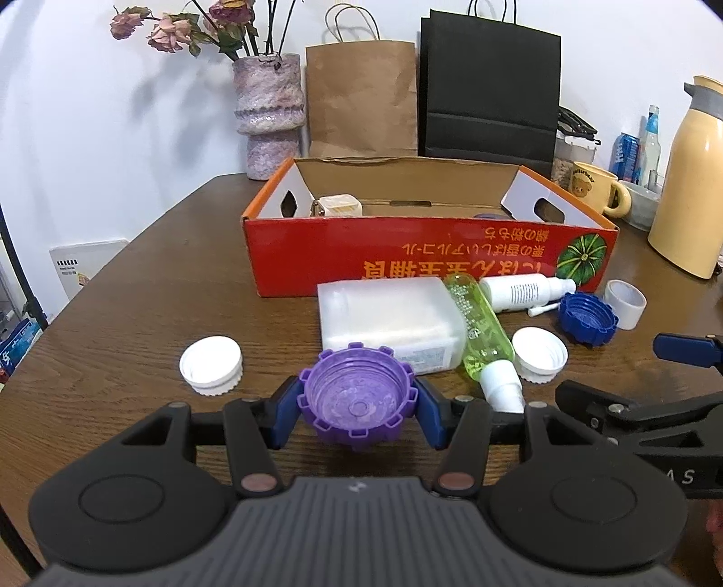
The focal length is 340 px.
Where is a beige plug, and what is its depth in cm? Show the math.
Pixel: (339, 207)
Edge pixels: (320, 206), (361, 205)
Span in the image = √((361 - 320)² + (206 - 205)²) = 41 px
Real span ≈ 4.6 cm
Distance = focal length × real span / span in the image = 340 × 4.6 / 41 = 38.1 cm
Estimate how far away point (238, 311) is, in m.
0.263
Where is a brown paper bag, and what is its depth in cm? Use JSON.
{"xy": [362, 97], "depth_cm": 53.9}
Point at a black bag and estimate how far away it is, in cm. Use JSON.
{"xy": [490, 88], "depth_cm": 47.2}
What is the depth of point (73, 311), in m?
0.264
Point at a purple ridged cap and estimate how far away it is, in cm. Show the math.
Pixel: (357, 402)
Edge pixels: (304, 384), (416, 406)
Span in the image = √((416 - 304)² + (406 - 384)²) = 114 px
Real span ≈ 4.9 cm
Distance = focal length × real span / span in the image = 340 × 4.9 / 114 = 14.6 cm
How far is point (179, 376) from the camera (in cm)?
20.4
